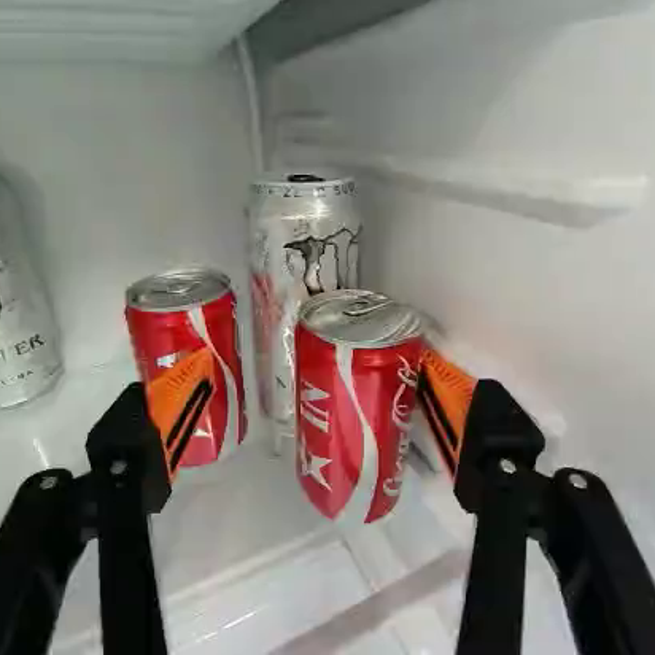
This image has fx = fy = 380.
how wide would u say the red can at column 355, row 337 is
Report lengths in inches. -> About 1.9 inches.
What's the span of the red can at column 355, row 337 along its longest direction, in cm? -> I'd put the red can at column 355, row 337 at 10.5 centimeters.
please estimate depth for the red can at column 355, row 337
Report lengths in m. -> It's about 0.149 meters away.
